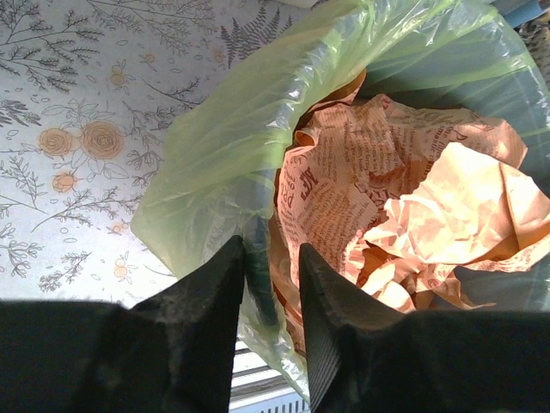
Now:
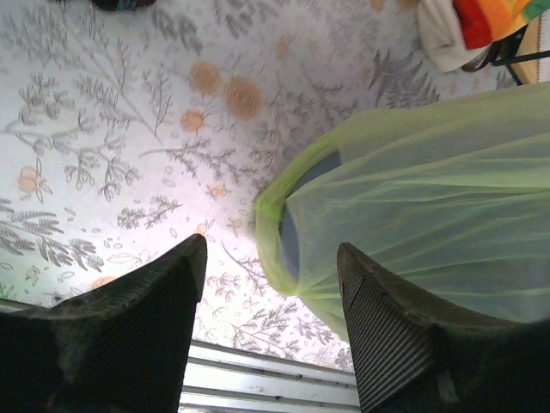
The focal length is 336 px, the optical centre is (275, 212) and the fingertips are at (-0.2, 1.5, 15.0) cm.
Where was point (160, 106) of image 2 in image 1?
[27, 184]
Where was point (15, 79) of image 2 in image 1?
out of view
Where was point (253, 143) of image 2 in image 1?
[132, 172]
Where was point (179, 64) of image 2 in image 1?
[25, 141]
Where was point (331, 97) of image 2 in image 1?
[191, 95]
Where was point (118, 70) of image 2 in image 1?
out of view
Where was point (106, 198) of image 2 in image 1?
[21, 275]
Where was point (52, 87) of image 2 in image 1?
out of view
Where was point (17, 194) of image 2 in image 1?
out of view
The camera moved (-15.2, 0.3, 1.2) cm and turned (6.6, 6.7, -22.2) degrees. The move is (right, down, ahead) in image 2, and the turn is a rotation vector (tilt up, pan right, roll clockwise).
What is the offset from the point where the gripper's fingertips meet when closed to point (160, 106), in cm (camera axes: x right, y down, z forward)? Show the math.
Same point in image 1: (27, 184)
Lens distortion: small
With the camera's turn undone = (27, 184) rotated by (-6.6, -6.7, 22.2) degrees = (-8, 115)
Parallax in x = -8 - 160 = -168 px
Pixels from centre = -8 - 275 = -283 px
Depth = (focal length * move right - pixels from centre * move ahead) / parallax = (336 * (-15.2) - (-283) * 1.2) / (-168) = (-5107.2 - (-339.6)) / (-168) = -4767.6 / (-168) = 28.4 cm
Right of the camera = (x - centre x) * depth / focal length = (160 - 275) * 28.4 / 336 = -9.7 cm
Down from the camera = (y - centre y) * depth / focal length = (106 - 212) * 28.4 / 336 = -9.0 cm
From the fingertips = (right, down, depth) - fingertips = (-9.7, -9.0, 28.4) - (-0.2, 1.5, 15.0) = (-9.5, -10.5, 13.4) cm
Would the fingertips close on that exact spot? no
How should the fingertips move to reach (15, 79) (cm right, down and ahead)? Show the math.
Same point in image 1: out of view, so can't triangulate
Estimated depth ~ 22.2 cm
Right of the camera ~ -17.4 cm
Down from the camera ~ -8.9 cm
From the fingertips = (right, down, depth) - fingertips = (-17.4, -8.9, 22.2) - (-0.2, 1.5, 15.0) = (-17.2, -10.4, 7.2) cm
Would the fingertips close on that exact spot? no
